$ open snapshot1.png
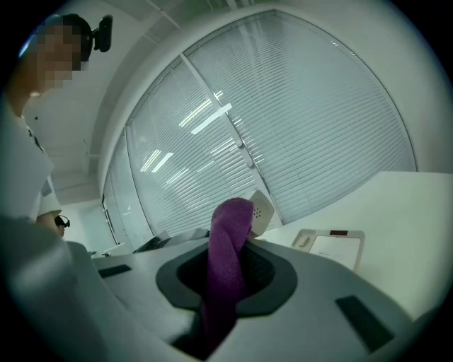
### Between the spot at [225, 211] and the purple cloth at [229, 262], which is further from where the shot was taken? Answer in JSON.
{"answer": "spot at [225, 211]"}

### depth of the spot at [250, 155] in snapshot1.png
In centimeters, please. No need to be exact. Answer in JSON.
{"answer_cm": 51}

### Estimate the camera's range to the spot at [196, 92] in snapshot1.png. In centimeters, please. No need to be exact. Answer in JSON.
{"answer_cm": 60}

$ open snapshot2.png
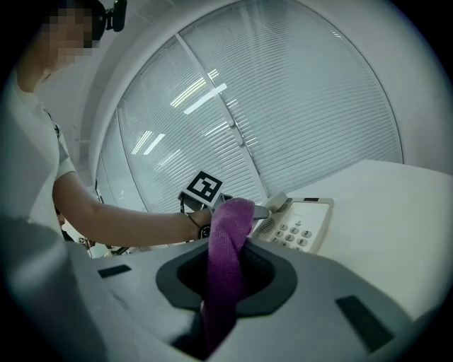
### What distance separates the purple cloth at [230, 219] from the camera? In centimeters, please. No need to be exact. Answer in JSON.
{"answer_cm": 9}

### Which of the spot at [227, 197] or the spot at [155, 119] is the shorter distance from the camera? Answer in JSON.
{"answer": "spot at [227, 197]"}

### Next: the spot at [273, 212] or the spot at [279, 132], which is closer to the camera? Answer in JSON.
{"answer": "spot at [273, 212]"}

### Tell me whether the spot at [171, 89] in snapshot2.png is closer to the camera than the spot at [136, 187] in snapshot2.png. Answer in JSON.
{"answer": true}

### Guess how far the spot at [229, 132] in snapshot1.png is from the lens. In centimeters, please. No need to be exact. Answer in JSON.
{"answer_cm": 51}

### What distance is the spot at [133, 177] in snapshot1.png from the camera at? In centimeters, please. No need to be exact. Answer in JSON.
{"answer_cm": 98}

